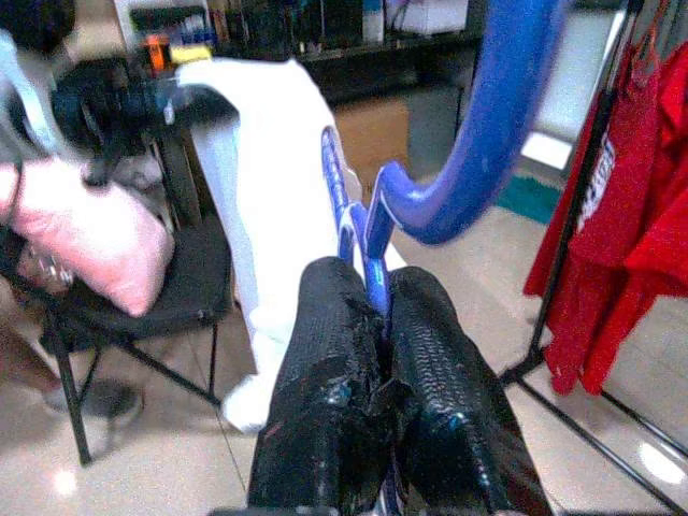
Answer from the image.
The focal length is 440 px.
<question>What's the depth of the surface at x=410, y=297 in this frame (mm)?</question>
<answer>80 millimeters</answer>
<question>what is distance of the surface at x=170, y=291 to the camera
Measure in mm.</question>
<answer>945 millimeters</answer>
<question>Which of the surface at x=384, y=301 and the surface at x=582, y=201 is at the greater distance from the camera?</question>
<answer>The surface at x=582, y=201</answer>
